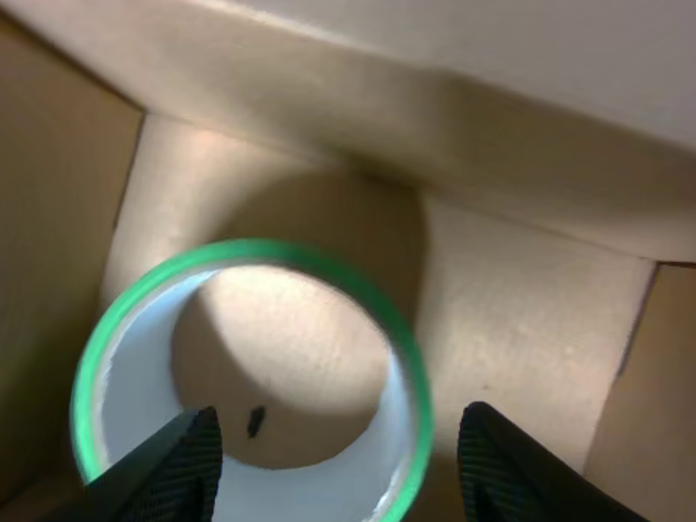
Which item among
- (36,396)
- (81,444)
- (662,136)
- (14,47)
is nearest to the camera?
(662,136)

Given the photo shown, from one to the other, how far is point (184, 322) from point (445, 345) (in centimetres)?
9.0

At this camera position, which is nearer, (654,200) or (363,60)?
(363,60)

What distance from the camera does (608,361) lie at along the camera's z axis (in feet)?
0.55

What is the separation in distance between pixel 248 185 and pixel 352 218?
3.7cm

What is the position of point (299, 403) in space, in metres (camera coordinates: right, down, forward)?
(-0.017, 0.049, 0.168)

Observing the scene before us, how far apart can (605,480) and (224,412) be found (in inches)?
5.01

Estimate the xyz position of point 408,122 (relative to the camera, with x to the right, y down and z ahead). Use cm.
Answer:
(1.1, -2.7, 9.4)

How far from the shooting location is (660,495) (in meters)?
0.13

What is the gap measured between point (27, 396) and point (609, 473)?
182 mm

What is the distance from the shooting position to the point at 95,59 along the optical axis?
10.9cm

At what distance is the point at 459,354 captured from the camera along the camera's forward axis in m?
0.17

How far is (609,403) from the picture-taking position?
16.6cm

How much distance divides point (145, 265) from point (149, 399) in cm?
4.5

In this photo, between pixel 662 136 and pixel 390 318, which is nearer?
pixel 662 136

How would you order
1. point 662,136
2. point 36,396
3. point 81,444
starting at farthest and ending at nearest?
1. point 36,396
2. point 81,444
3. point 662,136

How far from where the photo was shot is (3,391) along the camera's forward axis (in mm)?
129

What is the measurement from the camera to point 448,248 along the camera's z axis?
0.17m

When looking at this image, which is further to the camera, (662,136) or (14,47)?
(14,47)

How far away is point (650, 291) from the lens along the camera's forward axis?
165 mm

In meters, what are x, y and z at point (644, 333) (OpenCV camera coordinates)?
(0.098, 0.024, 0.162)

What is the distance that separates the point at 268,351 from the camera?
0.548 feet

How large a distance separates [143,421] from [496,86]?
13.2 cm
